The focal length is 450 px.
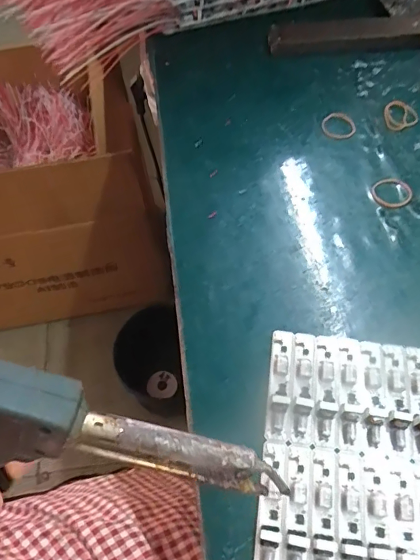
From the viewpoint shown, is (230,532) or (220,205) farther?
(220,205)

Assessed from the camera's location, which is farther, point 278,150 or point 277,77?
point 277,77

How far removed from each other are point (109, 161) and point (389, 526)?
0.605 metres

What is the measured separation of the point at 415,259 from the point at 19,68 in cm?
76.6

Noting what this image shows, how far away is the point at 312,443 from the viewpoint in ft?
0.910

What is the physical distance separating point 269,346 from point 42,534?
242mm

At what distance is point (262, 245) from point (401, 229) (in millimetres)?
112

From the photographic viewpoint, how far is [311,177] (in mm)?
385

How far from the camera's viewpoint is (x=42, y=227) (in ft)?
2.671

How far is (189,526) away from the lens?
1.224 feet

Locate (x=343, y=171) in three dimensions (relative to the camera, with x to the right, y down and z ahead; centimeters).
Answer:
(11.6, -9.5, 38.8)

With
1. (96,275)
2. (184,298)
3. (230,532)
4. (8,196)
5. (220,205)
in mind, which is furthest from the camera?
(96,275)

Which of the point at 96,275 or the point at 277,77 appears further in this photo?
the point at 96,275

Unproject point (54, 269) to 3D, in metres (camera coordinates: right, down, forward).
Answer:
(-0.324, -0.022, 0.932)

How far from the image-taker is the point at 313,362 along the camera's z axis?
0.300 metres

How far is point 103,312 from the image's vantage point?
1120 millimetres

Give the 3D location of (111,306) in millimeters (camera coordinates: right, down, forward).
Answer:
(-239, 65, 1085)

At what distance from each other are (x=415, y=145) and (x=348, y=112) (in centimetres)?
7.0

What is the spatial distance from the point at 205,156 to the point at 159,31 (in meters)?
0.198

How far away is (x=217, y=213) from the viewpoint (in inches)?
14.49

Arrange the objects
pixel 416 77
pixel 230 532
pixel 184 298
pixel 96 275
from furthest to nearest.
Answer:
pixel 96 275
pixel 416 77
pixel 184 298
pixel 230 532

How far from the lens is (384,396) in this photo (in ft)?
0.941

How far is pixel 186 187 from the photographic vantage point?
1.272ft
